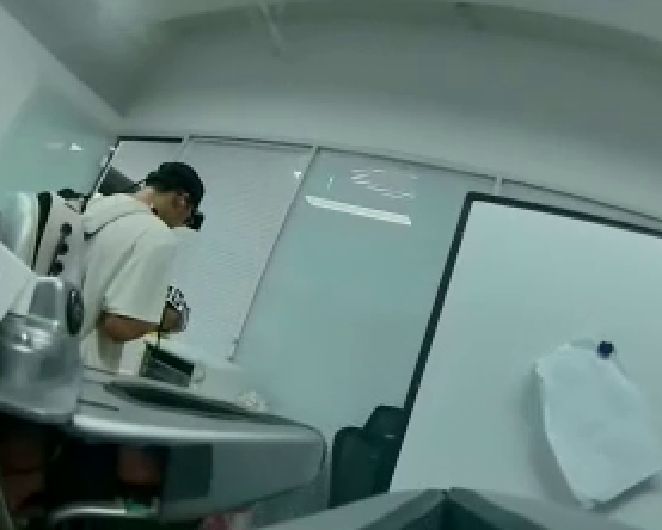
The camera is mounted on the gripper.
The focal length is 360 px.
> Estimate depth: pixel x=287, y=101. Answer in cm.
~242.8 cm
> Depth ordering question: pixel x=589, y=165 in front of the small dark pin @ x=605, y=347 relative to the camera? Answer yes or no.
No
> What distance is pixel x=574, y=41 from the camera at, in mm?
~1735 mm
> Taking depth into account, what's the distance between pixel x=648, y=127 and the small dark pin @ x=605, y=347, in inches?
~72.3 in
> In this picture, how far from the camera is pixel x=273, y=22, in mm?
~2586 mm
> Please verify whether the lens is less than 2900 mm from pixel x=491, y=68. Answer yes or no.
Yes
